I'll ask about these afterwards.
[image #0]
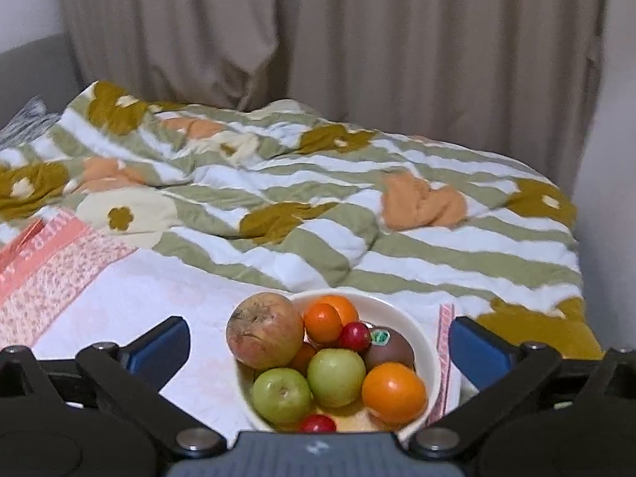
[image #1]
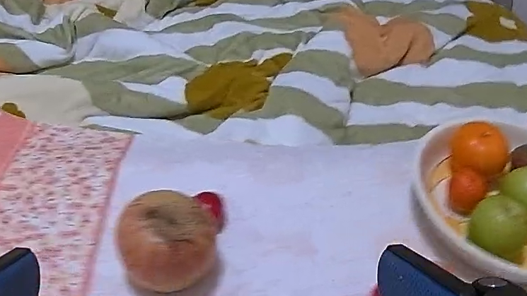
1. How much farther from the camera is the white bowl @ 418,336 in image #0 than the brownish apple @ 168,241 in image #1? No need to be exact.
3 inches.
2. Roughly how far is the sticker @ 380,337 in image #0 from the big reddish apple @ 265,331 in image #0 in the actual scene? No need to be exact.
Around 4 inches.
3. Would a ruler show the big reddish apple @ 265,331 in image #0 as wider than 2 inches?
Yes.
